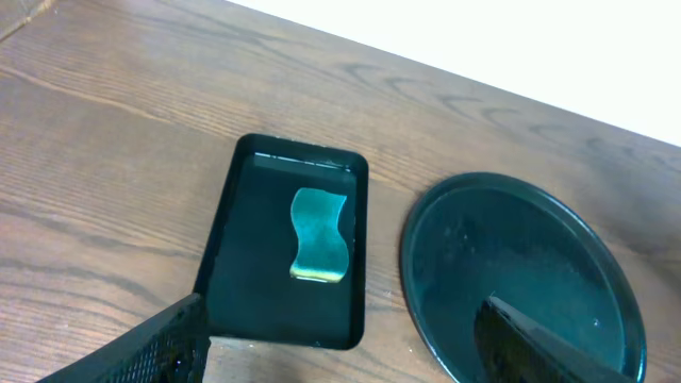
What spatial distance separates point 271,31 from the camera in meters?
0.677

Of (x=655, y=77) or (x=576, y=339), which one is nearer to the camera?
(x=576, y=339)

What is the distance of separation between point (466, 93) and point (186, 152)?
21.46 inches

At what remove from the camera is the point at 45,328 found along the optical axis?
34.9 centimetres

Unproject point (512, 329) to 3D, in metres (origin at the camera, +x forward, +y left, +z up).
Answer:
(0.076, -0.037, -0.030)

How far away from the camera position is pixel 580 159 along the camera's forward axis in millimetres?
680

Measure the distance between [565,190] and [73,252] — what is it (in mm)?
751

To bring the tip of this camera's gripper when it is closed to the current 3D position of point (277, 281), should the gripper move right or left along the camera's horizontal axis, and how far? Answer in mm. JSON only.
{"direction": "left", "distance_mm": 80}

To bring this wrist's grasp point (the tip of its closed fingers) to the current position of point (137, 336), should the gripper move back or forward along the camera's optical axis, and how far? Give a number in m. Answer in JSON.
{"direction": "back", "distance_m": 0.028}

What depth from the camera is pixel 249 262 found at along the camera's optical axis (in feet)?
1.399

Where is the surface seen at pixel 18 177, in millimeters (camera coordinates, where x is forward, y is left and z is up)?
(421, 400, 18)

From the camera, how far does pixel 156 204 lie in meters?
0.443

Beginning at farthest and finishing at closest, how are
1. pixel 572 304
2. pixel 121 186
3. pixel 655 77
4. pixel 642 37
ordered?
pixel 655 77
pixel 642 37
pixel 572 304
pixel 121 186

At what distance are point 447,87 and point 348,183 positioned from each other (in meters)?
0.339

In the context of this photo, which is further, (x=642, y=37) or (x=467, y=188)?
(x=642, y=37)

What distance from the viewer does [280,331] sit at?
39.4cm

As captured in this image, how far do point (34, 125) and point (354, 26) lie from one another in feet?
1.821

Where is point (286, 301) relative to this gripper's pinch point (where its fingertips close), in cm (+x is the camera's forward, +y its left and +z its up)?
(31.7, 6.7, -9.8)

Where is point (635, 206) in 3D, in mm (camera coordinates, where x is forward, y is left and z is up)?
(641, -549, -29)

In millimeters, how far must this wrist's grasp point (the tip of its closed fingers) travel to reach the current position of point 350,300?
350

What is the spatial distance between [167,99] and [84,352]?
0.361m

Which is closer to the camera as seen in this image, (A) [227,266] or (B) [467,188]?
(A) [227,266]

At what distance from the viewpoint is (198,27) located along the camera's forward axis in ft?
2.098

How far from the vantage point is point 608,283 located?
0.528 m

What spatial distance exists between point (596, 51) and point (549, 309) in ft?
1.668

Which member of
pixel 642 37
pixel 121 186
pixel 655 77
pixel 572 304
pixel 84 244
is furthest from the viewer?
pixel 655 77

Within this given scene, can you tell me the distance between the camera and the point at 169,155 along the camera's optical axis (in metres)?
0.485
